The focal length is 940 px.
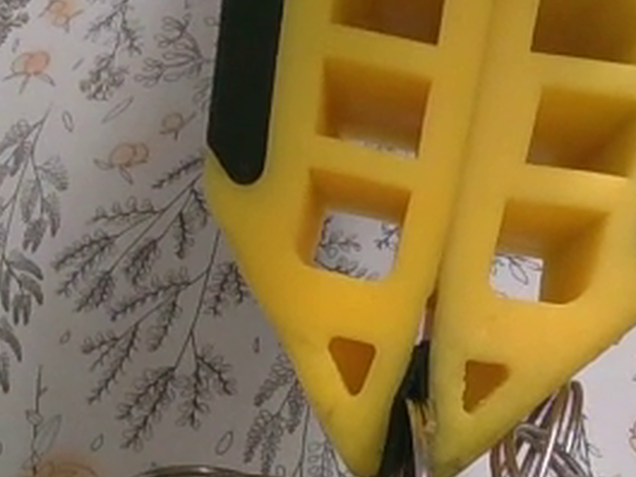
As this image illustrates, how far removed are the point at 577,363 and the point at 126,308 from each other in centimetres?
20.9

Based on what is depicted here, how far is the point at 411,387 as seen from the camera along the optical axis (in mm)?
98

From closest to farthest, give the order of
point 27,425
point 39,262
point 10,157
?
point 27,425 < point 39,262 < point 10,157

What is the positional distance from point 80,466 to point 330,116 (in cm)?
18.9

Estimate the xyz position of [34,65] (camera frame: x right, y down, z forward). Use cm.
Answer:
(-10.6, -6.5, 35.8)

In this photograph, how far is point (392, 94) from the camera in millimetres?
96

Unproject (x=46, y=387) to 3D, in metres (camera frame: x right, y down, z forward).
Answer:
(-0.078, 0.043, 0.278)

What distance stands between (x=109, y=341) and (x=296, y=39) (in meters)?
0.204

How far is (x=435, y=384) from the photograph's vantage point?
0.097 metres

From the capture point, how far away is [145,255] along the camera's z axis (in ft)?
0.971

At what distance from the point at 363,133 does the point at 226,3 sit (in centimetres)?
2.4

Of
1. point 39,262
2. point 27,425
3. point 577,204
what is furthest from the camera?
point 39,262

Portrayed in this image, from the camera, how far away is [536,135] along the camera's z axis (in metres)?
0.099

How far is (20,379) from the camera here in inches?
11.06

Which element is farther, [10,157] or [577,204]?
[10,157]

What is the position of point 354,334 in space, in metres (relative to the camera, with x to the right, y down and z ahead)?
(0.004, 0.010, 0.096)

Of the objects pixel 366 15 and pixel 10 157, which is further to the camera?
pixel 10 157

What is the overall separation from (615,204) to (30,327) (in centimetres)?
23.3

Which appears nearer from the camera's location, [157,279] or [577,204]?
[577,204]

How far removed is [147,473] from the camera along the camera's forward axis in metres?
0.249

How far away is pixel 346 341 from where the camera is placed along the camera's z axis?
0.321 feet

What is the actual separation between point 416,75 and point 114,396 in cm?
20.1

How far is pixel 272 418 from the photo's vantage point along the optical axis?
0.255 m
